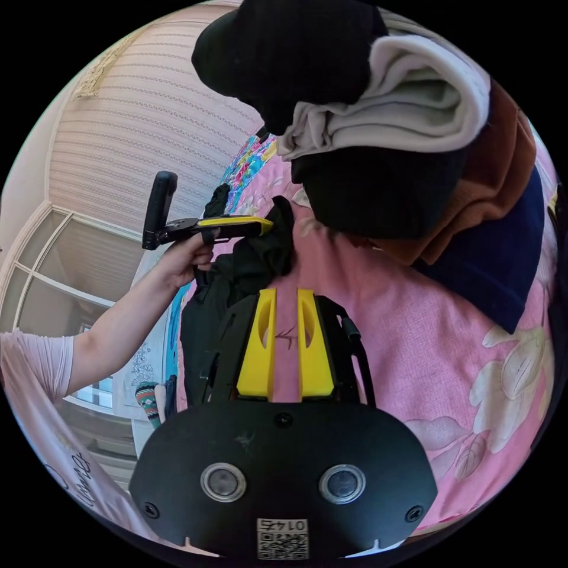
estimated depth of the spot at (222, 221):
217 millimetres.
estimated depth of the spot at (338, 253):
160 millimetres.
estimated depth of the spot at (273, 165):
370 millimetres.
